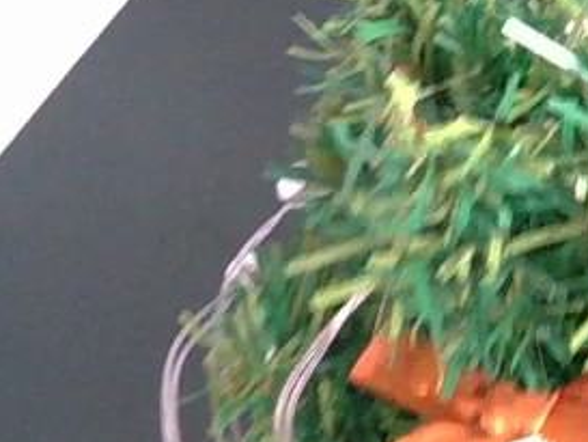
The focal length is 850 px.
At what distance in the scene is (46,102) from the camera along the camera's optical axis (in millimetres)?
548

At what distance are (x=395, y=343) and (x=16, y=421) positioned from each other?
0.347m

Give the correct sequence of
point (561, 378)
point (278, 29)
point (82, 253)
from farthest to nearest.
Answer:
point (278, 29) → point (82, 253) → point (561, 378)

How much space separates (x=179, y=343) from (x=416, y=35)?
285mm

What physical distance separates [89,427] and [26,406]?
0.039 metres

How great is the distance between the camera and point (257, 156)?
1.583 feet

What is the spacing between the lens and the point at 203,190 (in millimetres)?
481

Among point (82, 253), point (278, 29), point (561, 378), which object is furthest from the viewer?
point (278, 29)

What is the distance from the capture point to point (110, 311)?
461 millimetres

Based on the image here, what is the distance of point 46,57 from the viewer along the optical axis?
54.2cm

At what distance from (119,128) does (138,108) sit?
0.016 meters

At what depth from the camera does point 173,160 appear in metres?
0.498

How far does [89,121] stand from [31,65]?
1.92 inches

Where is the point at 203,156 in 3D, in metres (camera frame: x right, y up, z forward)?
(-0.050, 0.036, 0.493)

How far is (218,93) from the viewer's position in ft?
1.682

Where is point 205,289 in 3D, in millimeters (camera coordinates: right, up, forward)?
(-45, -36, 450)

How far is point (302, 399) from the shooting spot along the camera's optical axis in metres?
0.155

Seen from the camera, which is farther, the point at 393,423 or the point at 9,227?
the point at 9,227

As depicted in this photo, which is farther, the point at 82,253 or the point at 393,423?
the point at 82,253

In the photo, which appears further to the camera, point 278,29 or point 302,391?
point 278,29

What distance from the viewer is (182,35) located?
54.3cm

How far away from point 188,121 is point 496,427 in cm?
39.1

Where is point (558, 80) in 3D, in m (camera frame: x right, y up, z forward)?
(0.038, 0.020, 0.120)
